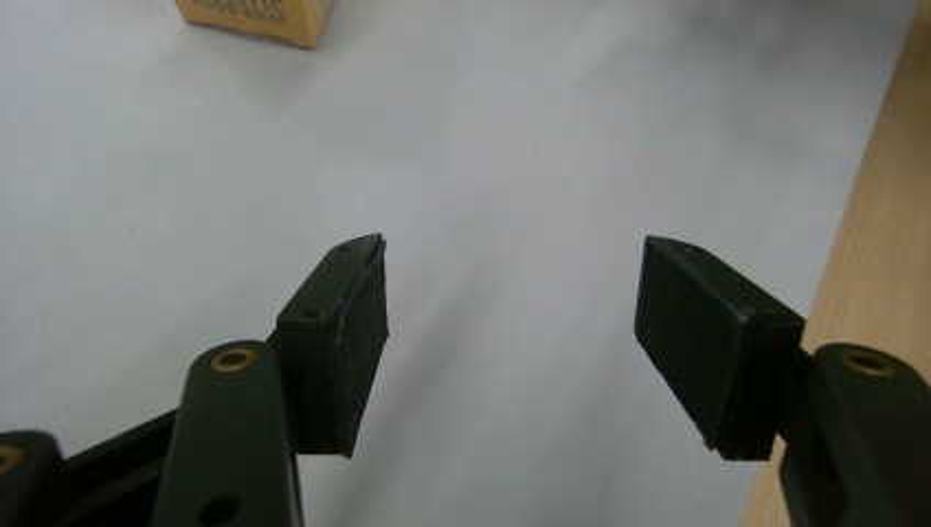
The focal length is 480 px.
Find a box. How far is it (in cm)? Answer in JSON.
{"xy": [288, 20], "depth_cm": 17.8}
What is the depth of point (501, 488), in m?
0.14
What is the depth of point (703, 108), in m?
0.21
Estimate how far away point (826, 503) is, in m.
0.06
